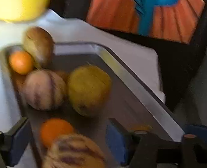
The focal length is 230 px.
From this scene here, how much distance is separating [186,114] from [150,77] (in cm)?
120.2

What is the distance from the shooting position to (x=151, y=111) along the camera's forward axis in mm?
316

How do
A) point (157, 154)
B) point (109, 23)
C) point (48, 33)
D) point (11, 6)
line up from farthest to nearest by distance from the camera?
point (109, 23)
point (11, 6)
point (48, 33)
point (157, 154)

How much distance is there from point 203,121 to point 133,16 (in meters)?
0.84

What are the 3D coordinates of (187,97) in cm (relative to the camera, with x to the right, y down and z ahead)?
(61.2, 10.0, 157.2)

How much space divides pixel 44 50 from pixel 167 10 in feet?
2.69

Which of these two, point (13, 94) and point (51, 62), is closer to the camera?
point (13, 94)

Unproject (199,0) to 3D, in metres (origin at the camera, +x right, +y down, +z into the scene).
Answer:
(0.506, -0.412, 1.027)

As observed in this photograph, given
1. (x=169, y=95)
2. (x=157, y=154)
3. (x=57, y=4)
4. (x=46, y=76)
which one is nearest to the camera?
(x=157, y=154)

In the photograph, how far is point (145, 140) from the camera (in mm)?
103

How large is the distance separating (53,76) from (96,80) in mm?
51

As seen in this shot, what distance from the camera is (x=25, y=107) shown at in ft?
0.85

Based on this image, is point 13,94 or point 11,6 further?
point 11,6

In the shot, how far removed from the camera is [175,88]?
4.368 feet

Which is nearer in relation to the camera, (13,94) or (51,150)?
(51,150)

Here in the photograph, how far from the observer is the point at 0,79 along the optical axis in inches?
11.44

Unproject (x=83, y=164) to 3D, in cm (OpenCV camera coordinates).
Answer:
(-1.3, 6.0, 15.8)

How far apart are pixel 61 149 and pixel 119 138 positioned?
0.204 ft

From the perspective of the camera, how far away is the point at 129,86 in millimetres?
357

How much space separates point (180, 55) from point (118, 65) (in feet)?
2.97

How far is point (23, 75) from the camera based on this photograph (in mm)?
312

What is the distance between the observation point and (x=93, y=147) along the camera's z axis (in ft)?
0.57

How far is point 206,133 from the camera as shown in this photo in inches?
8.79
